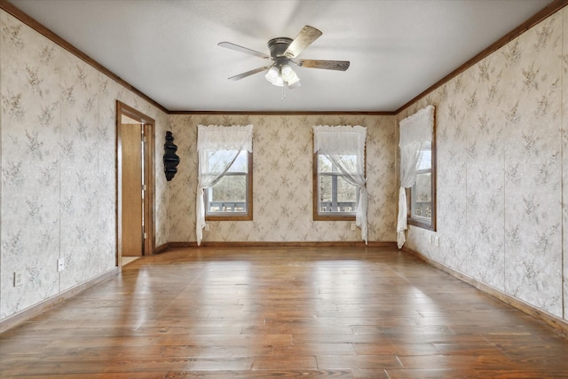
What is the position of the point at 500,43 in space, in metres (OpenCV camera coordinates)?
(2.08, -1.41, 3.08)

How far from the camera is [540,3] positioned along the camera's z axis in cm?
247

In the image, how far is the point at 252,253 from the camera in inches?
211

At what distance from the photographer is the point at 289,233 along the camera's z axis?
5988 millimetres

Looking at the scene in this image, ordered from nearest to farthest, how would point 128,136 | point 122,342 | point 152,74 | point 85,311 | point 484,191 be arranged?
point 122,342, point 85,311, point 484,191, point 152,74, point 128,136

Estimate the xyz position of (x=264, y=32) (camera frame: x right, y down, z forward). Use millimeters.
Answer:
(-173, -1427, 2900)

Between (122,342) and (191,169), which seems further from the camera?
(191,169)

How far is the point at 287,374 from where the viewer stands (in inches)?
73.7

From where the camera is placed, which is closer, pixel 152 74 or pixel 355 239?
pixel 152 74

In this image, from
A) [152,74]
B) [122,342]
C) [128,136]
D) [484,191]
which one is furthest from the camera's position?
[128,136]

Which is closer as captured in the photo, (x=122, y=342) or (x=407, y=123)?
(x=122, y=342)

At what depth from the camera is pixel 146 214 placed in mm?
5273

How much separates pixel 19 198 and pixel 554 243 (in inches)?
169

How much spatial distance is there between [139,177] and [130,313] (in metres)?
2.94

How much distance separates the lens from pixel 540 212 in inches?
103

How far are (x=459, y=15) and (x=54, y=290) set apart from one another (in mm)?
4347

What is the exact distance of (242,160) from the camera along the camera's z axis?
6.04 m

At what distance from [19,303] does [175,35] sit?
265 cm

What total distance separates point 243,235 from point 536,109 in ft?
15.3

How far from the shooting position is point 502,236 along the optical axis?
10.1ft

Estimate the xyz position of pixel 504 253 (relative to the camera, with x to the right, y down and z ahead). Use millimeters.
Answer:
(2122, 615, 3072)

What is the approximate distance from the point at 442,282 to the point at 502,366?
183 centimetres

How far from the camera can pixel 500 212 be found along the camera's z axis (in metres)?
3.12
